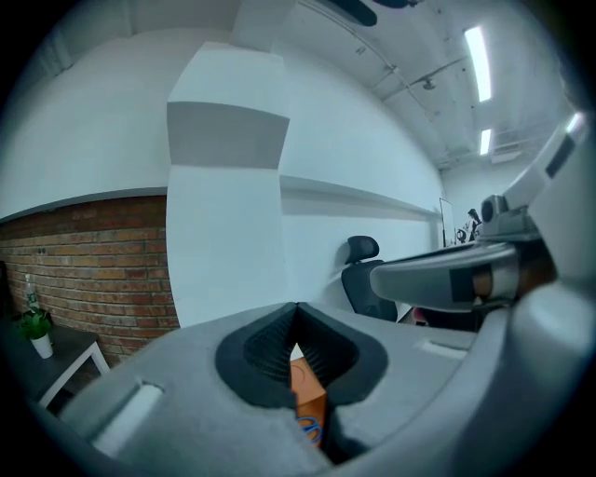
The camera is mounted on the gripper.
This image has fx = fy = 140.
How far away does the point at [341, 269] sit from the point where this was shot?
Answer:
91.8 centimetres, roughly.
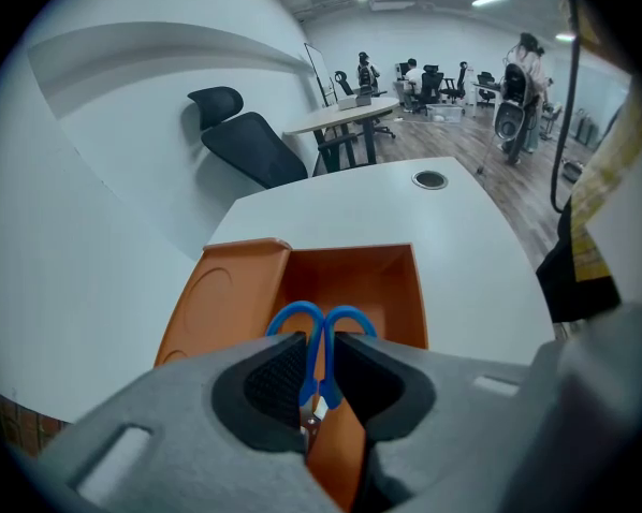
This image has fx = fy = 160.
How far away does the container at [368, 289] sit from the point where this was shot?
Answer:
17.5 centimetres, roughly.
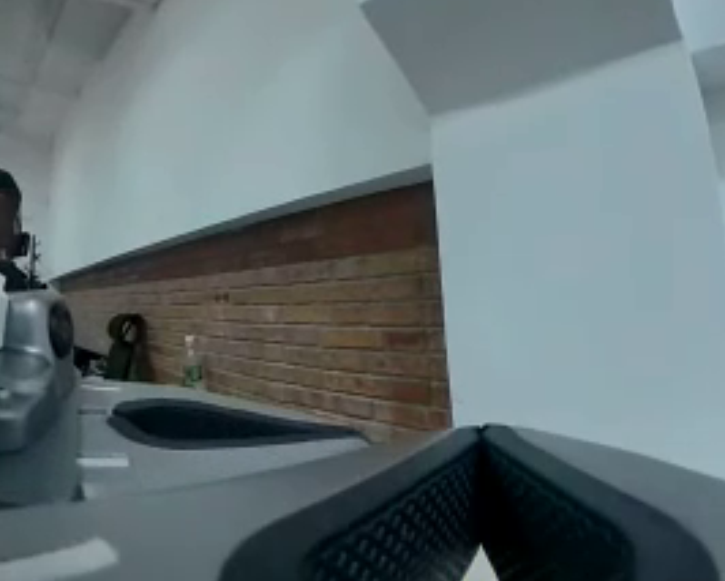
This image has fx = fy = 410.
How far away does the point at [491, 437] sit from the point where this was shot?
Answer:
10.3 centimetres, roughly.
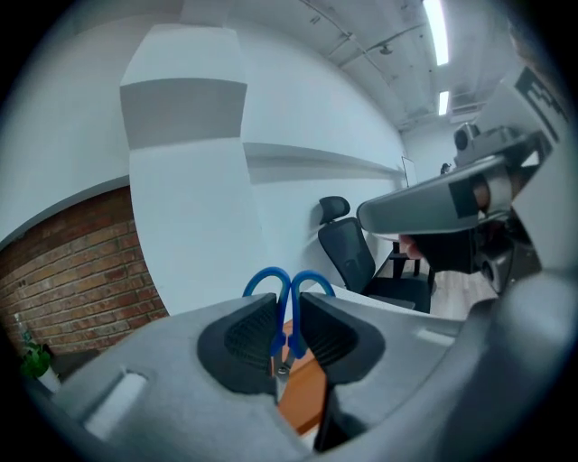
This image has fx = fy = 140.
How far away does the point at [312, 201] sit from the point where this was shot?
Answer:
93.2 centimetres, roughly.
